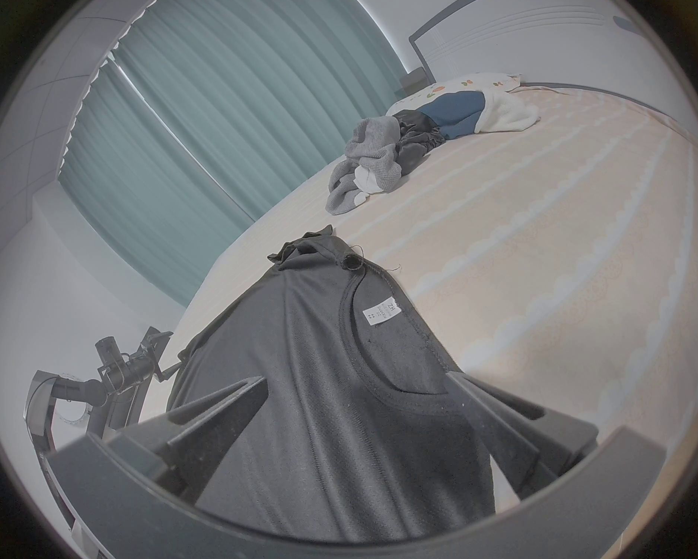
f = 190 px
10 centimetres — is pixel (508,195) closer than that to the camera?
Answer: nope
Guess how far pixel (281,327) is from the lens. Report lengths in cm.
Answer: About 24.2 centimetres from the camera.
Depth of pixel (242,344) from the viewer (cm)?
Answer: Around 27.7 centimetres.
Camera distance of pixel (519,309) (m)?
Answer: The depth is 0.105 metres.
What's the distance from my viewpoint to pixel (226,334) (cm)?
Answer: Roughly 33.4 centimetres.
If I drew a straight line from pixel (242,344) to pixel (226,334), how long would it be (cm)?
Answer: Roughly 9.0 centimetres in a straight line.
